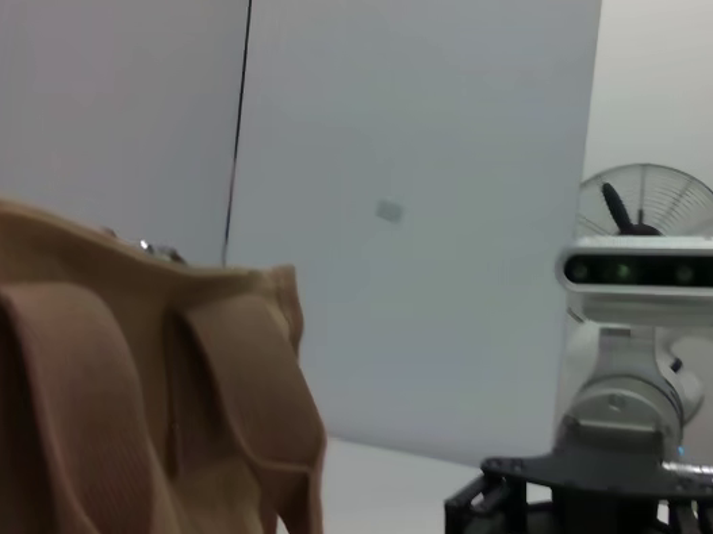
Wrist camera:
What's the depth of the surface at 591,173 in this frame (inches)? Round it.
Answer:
99 in.
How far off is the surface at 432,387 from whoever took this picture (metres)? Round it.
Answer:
0.90 m.
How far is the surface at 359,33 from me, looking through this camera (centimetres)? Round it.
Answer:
94 cm.
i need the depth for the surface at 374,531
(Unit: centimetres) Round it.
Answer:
64 cm.
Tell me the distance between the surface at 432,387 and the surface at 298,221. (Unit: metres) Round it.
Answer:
0.25 m.
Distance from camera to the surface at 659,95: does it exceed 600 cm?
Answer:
No.
